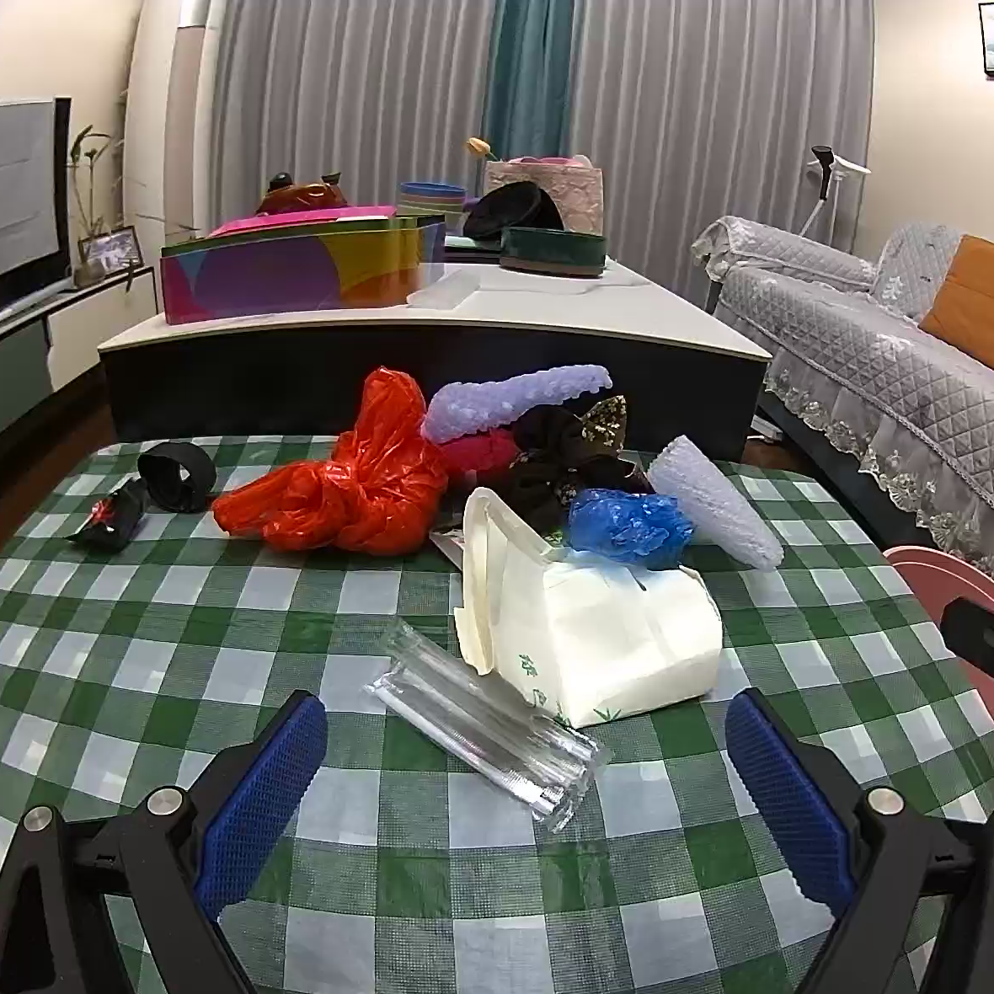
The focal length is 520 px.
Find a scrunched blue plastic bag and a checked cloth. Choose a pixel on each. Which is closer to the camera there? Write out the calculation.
Scrunched blue plastic bag: pixel (643, 530), depth ~ 23.7 cm
Checked cloth: pixel (424, 941), depth ~ 13.1 cm
Depths: 13.1 < 23.7
Closer to the camera: checked cloth
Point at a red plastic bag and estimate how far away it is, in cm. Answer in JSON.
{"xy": [371, 499], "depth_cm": 26.4}
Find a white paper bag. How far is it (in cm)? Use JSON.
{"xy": [596, 640], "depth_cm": 22.9}
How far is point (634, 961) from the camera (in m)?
0.129
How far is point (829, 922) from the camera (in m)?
0.134
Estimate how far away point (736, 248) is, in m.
1.404
